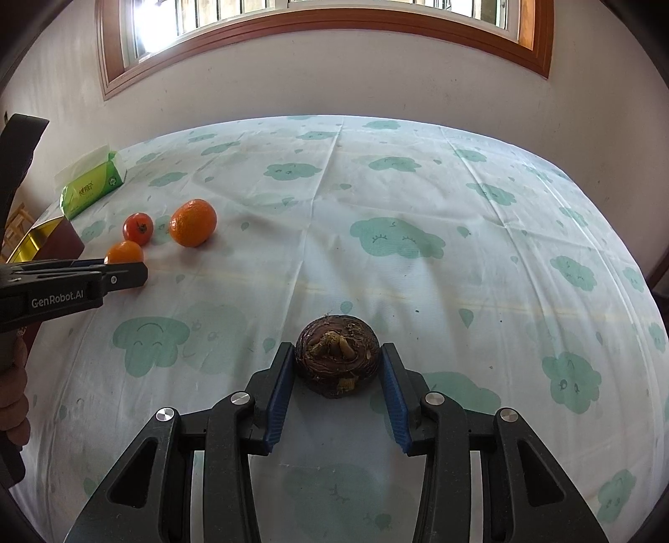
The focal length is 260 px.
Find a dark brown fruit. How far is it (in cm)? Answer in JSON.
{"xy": [338, 347], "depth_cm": 10.7}
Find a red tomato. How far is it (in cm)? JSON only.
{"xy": [138, 227], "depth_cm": 17.5}
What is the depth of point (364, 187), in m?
0.234
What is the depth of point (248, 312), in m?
0.145
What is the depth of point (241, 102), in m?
0.587
